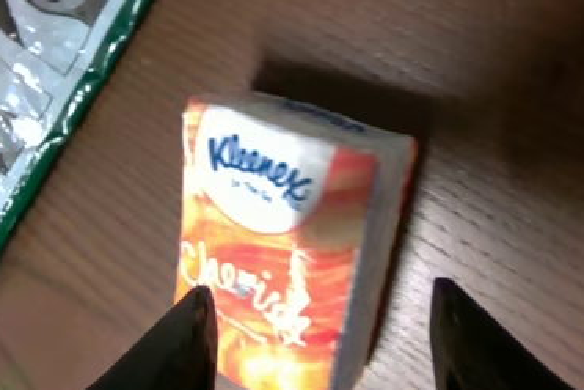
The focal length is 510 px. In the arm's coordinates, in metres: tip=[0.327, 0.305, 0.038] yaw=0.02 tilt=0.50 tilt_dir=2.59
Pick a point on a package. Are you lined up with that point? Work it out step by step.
Package: at (297, 173)
Where the gripper would land: (348, 287)
Error right in the picture ≈ -0.010 m
Error up in the picture ≈ 0.026 m
Picture right, in the arm's axes = (cos(yaw), sin(yaw)) = (cos(0.02), sin(0.02)) = (1.000, 0.020)
Picture up, in the arm's axes = (-sin(yaw), cos(yaw)) = (-0.020, 1.000)
Move = error right · picture right + error up · picture up = -0.010 · (1.000, 0.020) + 0.026 · (-0.020, 1.000) = (-0.011, 0.026) m
Goal = tip + move = (0.327, 0.305) + (-0.011, 0.026) = (0.316, 0.331) m
Distance to move = √((-0.011)² + 0.026²) = 0.028 m
Lined up (within 0.02 m)? 0.028 ≥ 0.02, so no
